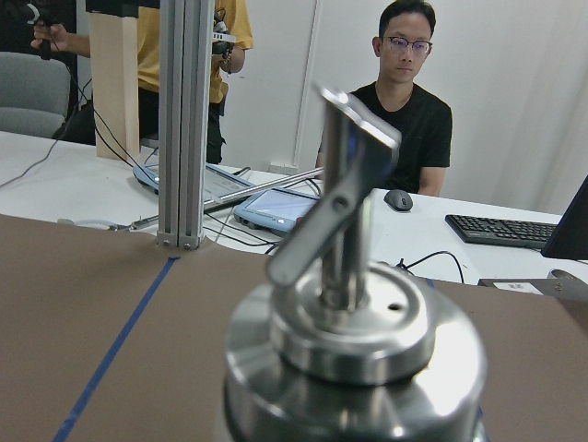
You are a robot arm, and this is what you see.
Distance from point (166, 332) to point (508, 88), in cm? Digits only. 245.8
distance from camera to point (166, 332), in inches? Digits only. 19.6
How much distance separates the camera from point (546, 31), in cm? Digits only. 224.3
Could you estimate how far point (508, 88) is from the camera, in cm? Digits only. 236.6
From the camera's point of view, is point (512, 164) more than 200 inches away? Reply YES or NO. NO
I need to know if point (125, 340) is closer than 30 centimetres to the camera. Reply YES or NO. NO
